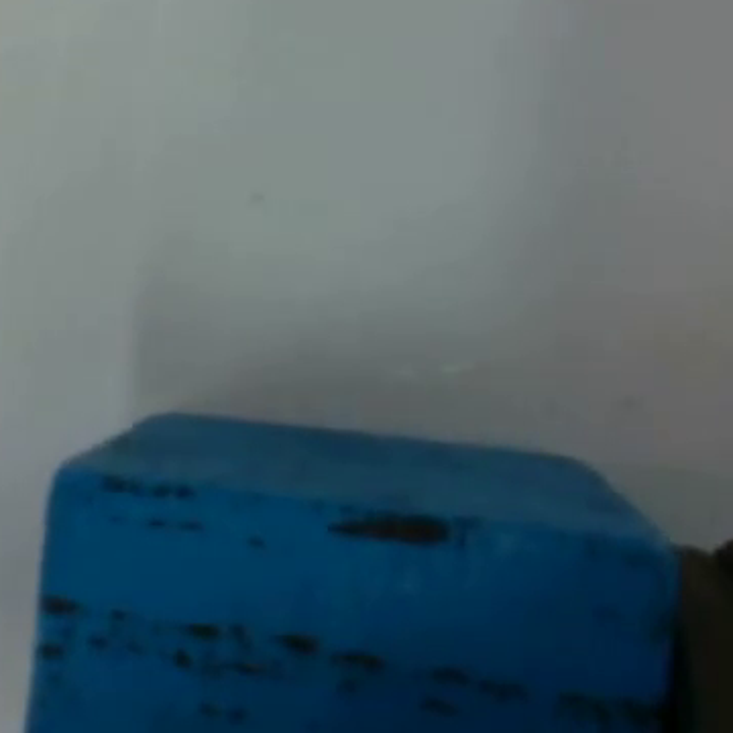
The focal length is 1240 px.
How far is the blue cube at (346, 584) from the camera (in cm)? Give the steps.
True span ~ 5.3 cm
Endpoints: (39, 584), (679, 584)
Apparent span = 679 - 39 = 640 px
Distance = focal length * true span / apparent span = 1240 * 5.3 / 640 = 10.3 cm
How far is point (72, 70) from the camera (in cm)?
15.9
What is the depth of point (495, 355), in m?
0.150
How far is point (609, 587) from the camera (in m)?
0.099
